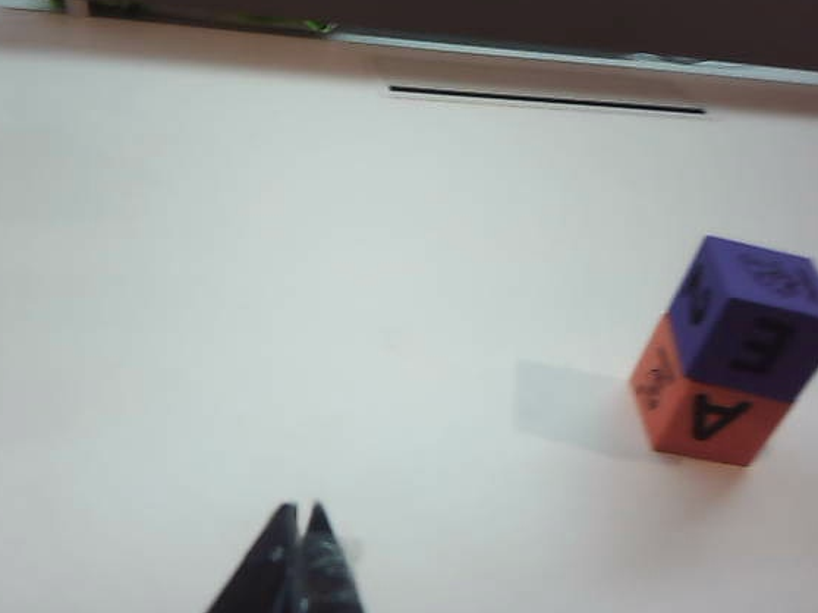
The approach-axis offset between the TCP and the purple block at (749, 317) is 17.8 cm.
To line up with the purple block at (749, 317), the gripper must shift right.
The approach-axis offset between the TCP and the orange block at (699, 405) is 18.5 cm.
Relative to the gripper, the orange block at (699, 405) is on the right.
